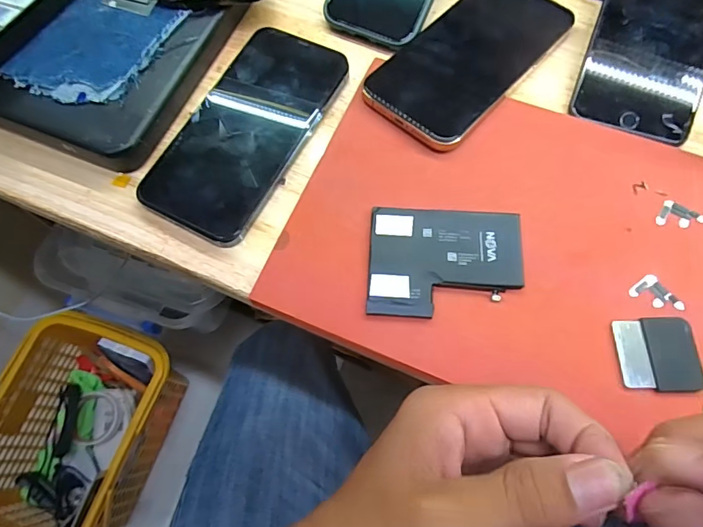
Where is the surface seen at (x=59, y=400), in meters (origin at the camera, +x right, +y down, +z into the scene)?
(-0.551, 0.258, 0.859)

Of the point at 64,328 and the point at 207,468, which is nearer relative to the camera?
the point at 207,468

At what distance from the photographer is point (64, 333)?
81.4 centimetres

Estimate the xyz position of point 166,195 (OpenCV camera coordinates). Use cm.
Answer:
(-11.6, -4.3, 28.5)

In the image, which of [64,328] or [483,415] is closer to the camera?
[483,415]

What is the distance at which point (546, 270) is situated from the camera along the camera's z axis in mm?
264

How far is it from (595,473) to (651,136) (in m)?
0.241

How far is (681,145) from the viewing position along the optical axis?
0.299 meters

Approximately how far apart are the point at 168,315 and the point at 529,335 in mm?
591

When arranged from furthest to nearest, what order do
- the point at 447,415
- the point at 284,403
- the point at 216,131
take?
the point at 284,403 → the point at 216,131 → the point at 447,415

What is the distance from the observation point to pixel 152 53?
303 millimetres

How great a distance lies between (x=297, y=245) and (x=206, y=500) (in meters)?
0.285

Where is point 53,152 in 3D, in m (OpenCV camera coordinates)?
(-0.195, -0.073, 0.299)

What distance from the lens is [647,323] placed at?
0.826 feet

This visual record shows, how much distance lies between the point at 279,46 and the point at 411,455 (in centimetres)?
27.9

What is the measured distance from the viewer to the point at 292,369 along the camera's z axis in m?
0.529

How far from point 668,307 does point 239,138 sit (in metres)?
0.273

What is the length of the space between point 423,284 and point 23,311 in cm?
88.3

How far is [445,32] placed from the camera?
0.319 meters

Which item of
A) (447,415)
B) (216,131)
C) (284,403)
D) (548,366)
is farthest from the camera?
(284,403)

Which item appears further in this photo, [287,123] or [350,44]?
[350,44]

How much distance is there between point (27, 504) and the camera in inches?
30.84

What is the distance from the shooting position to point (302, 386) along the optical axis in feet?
1.688
